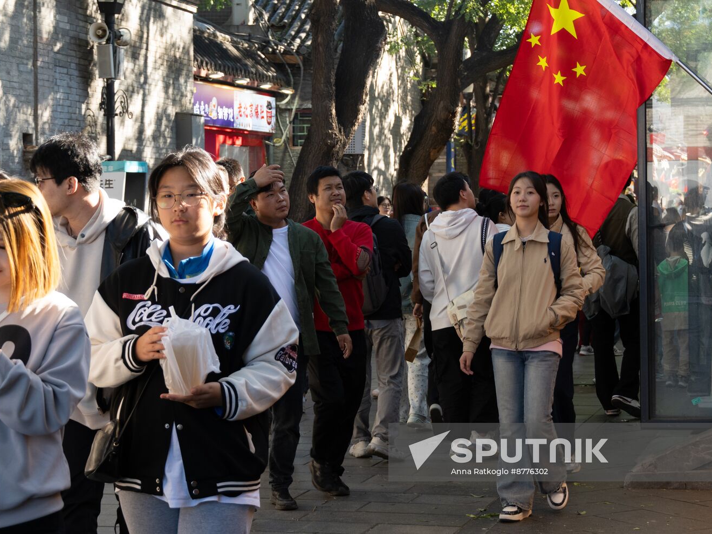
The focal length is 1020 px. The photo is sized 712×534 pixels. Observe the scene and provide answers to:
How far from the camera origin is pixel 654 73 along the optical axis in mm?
6646

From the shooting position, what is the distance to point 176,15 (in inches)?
666

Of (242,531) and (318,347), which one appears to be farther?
(318,347)

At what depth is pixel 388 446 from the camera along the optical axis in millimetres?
7386

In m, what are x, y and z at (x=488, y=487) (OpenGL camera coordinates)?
(0.84, -1.40, -6.45)

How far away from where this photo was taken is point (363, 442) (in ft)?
24.4

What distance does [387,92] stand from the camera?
29230 mm

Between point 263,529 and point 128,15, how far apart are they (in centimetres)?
1168

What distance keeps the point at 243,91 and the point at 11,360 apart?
18676 mm

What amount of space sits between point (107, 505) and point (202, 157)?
138 inches

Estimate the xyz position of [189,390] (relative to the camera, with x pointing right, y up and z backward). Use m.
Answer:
(-0.47, -0.35, -2.90)

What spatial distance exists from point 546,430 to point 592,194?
2.02 metres

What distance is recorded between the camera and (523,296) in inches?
222

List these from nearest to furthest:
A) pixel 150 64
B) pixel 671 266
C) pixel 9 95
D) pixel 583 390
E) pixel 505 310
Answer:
1. pixel 505 310
2. pixel 671 266
3. pixel 583 390
4. pixel 9 95
5. pixel 150 64

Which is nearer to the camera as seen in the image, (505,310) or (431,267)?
(505,310)

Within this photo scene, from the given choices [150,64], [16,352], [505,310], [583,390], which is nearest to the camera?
[16,352]

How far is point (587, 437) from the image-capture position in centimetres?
775

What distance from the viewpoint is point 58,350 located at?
2.87 meters

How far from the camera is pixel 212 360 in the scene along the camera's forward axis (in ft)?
9.68

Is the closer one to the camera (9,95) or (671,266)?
(671,266)

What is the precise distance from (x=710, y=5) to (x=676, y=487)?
3.17 metres

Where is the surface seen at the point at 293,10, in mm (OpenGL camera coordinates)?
(-1472, 6063, -24102)

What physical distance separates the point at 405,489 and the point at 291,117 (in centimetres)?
1796
